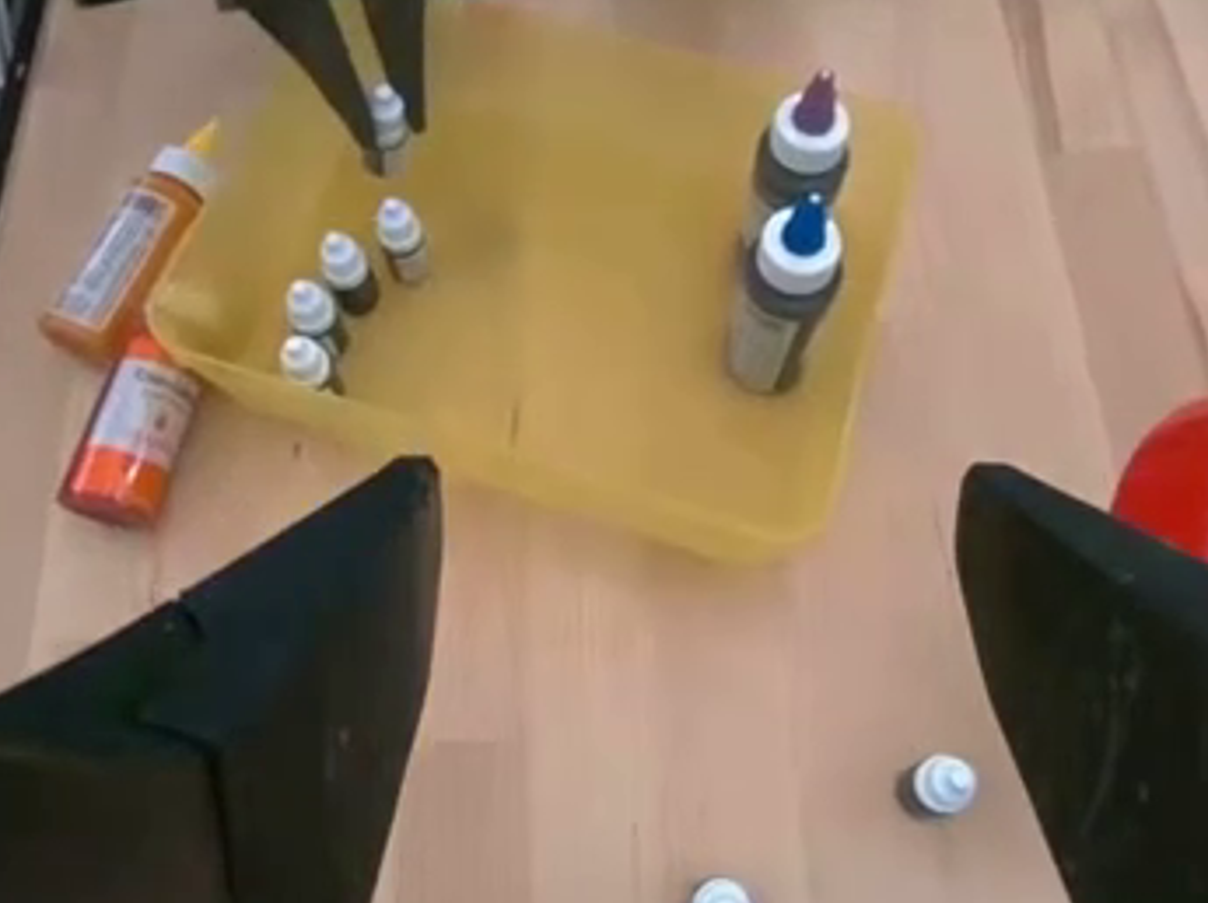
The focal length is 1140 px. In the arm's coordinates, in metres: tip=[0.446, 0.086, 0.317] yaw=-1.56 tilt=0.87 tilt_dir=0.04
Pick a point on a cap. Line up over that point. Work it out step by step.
Cap: at (723, 901)
Where the gripper would land: (660, 855)
Gap right in the image: about 0.019 m
Gap up in the image: about -0.015 m
Image right, in the arm's axes = (cos(yaw), sin(yaw)) = (cos(-1.56), sin(-1.56)) = (0.011, -1.000)
Image up, in the arm's axes = (-sin(yaw), cos(yaw)) = (1.000, 0.011)
Move = gap right * image right + gap up * image up = 0.019 * (0.011, -1.000) + (-0.015) * (1.000, 0.011) = (-0.015, -0.019) m
Goal = tip + move = (0.446, 0.086) + (-0.015, -0.019) = (0.431, 0.067) m
Distance to move = sqrt((-0.015)^2 + (-0.019)^2) = 0.024 m
Lined up already (within 0.02 m)? 0.024 >= 0.02, so no
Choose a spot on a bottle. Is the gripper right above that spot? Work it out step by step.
Bottle: at (92, 323)
Where the gripper would land: (660, 855)
Gap right in the image: about -0.221 m
Gap up in the image: about 0.186 m
Image right, in the arm's axes = (cos(yaw), sin(yaw)) = (cos(-1.56), sin(-1.56)) = (0.011, -1.000)
Image up, in the arm's axes = (-sin(yaw), cos(yaw)) = (1.000, 0.011)
Move = gap right * image right + gap up * image up = -0.221 * (0.011, -1.000) + 0.186 * (1.000, 0.011) = (0.184, 0.223) m
Goal = tip + move = (0.446, 0.086) + (0.184, 0.223) = (0.630, 0.309) m
Distance to move = sqrt(0.184^2 + 0.223^2) = 0.289 m
Lined up (within 0.02 m)? 0.289 >= 0.02, so no
